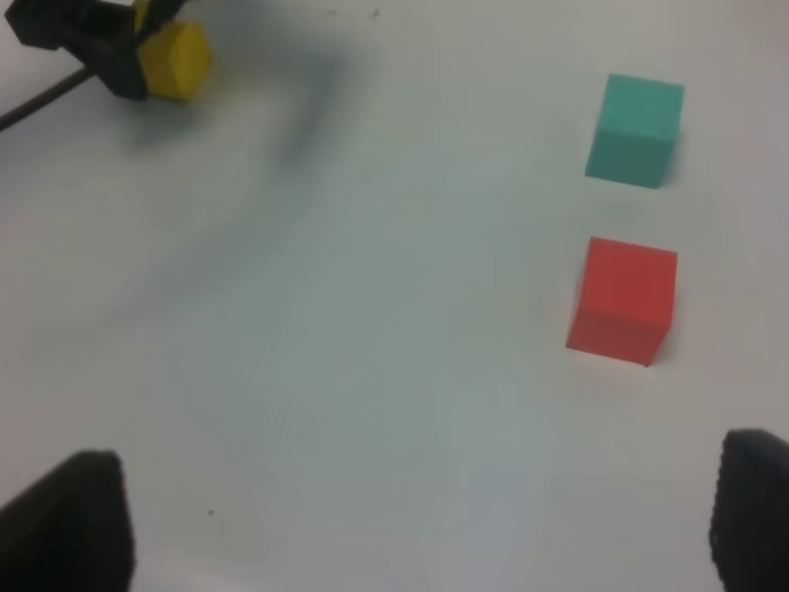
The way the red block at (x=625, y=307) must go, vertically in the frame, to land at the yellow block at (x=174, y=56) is up.
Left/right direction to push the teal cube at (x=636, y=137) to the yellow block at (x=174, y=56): left.
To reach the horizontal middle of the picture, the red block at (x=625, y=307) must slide left.
